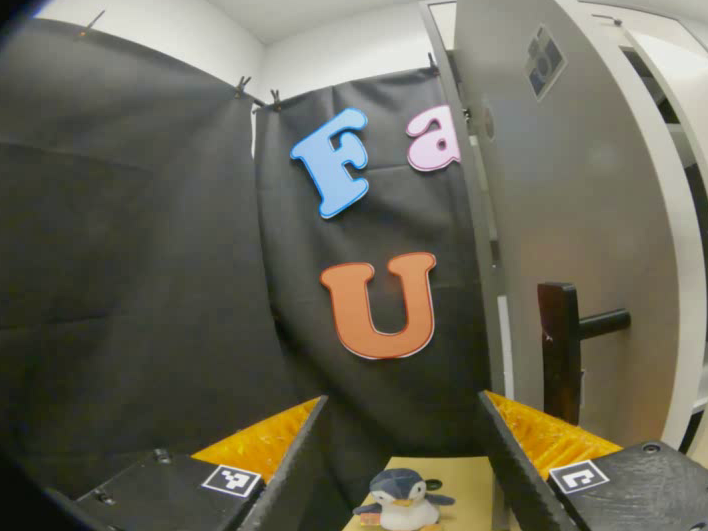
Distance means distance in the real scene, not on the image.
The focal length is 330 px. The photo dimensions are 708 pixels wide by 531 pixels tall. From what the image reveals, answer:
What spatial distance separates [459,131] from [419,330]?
0.625 meters

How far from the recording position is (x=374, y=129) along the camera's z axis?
33.65 inches

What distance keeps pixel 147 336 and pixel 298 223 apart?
0.545 m

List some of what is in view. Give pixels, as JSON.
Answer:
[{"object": "small plush penguin", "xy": [401, 504]}]

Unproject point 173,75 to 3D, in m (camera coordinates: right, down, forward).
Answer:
(-0.501, -0.540, 0.590)

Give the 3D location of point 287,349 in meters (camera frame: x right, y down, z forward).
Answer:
(-0.204, 0.282, 0.912)

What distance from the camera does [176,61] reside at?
1.915 ft

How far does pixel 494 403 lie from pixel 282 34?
6.597ft

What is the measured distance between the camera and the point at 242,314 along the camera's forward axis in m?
0.782

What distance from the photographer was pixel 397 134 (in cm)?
83.5

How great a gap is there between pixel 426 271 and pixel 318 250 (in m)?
0.312

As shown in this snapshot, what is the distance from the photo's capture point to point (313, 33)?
127.1cm

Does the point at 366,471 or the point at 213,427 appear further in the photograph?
the point at 366,471

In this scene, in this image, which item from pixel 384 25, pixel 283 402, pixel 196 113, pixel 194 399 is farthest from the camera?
pixel 384 25

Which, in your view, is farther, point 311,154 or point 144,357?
point 311,154

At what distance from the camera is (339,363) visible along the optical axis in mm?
875

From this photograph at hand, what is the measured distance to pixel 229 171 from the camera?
0.798m

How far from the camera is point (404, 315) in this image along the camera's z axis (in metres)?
0.833
